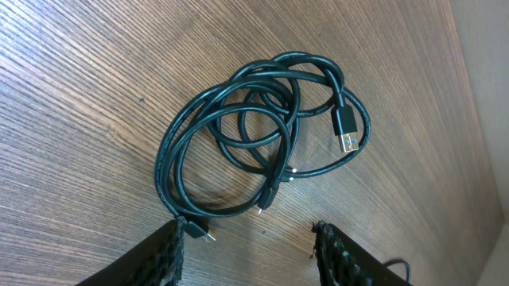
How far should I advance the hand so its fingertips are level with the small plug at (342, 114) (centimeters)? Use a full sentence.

The remaining forward travel before the fingers are even with the small plug at (342, 114) is 9.5 cm.

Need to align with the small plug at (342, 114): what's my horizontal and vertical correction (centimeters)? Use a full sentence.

Lining up the fingers on the small plug at (342, 114) means moving them 6.0 cm right and 1.4 cm up.

